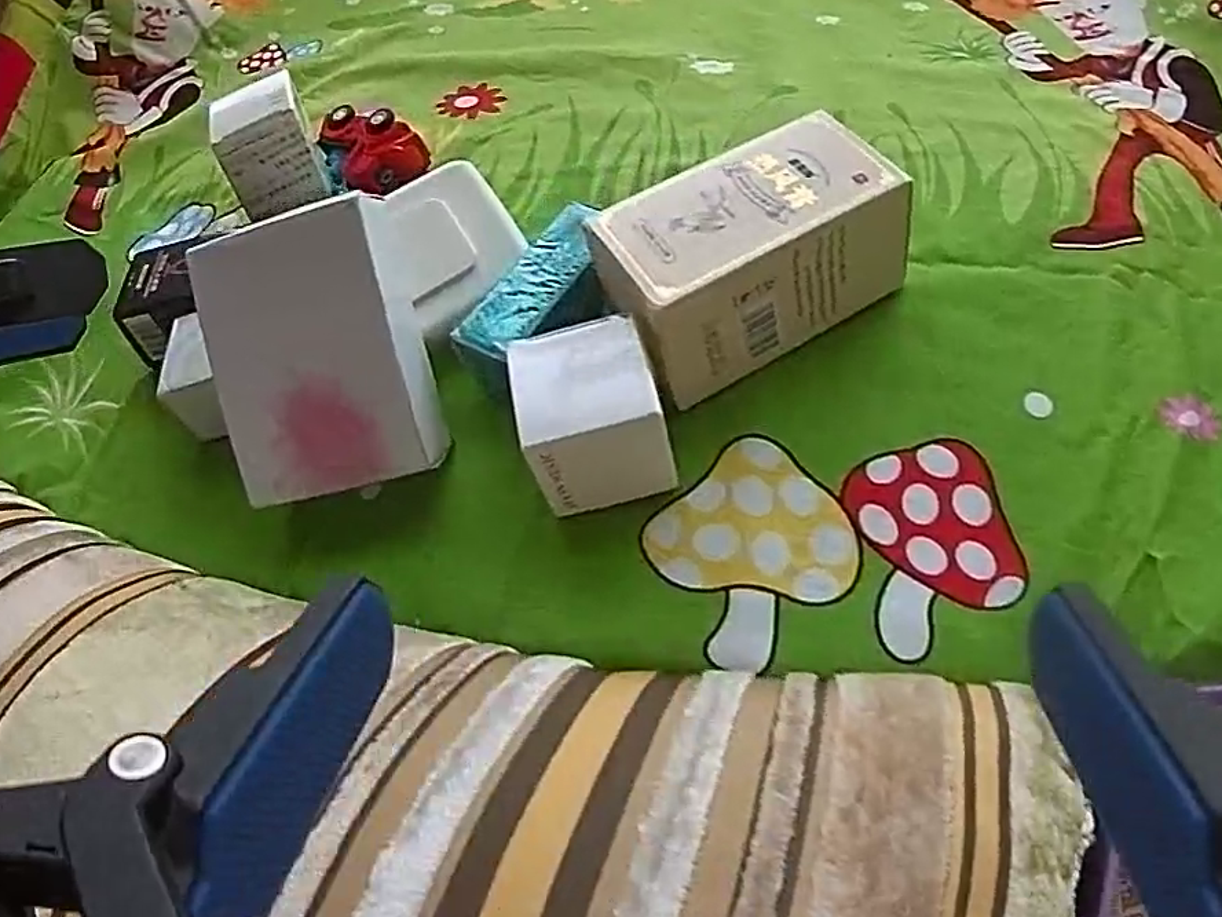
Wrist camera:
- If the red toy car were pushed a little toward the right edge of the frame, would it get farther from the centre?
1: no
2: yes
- 1
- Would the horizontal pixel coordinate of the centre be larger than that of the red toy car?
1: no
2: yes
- 2
